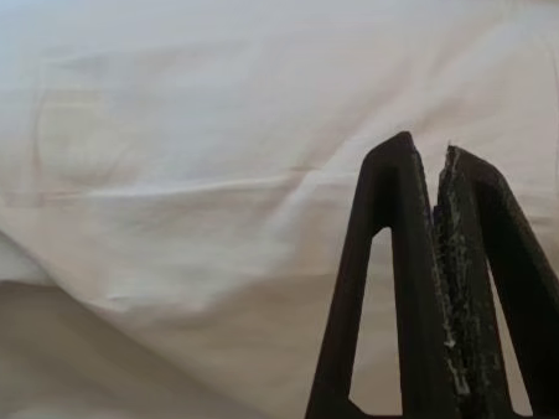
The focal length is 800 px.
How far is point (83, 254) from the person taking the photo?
391 mm

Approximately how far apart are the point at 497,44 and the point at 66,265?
0.233 meters

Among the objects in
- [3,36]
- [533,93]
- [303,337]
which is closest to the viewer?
[533,93]

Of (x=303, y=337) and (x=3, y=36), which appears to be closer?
(x=303, y=337)

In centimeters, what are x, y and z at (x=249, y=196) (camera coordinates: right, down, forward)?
(-1.3, -0.6, 38.0)

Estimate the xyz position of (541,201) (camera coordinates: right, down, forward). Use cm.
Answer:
(11.8, -0.3, 35.2)

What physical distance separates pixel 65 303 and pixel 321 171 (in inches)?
6.26

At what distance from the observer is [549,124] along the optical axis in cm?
36.1

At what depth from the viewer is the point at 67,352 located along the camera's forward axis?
1.517 ft

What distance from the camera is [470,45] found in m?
0.390

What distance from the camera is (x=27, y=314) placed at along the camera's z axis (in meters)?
0.445

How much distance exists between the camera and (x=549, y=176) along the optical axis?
1.158 ft

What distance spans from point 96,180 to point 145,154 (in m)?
0.026

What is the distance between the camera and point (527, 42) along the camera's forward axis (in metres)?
0.387

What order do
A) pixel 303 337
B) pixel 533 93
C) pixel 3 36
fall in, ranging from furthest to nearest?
pixel 3 36
pixel 303 337
pixel 533 93

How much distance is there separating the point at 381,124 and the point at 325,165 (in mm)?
32

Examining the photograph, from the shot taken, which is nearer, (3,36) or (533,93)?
(533,93)

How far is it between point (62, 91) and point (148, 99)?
44 mm

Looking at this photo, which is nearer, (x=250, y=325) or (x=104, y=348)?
(x=250, y=325)

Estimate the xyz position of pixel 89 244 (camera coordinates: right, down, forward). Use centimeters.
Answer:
(-8.7, 1.7, 39.1)

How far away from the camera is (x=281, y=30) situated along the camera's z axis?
415mm

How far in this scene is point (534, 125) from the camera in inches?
14.25

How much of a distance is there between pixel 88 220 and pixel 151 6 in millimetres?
127
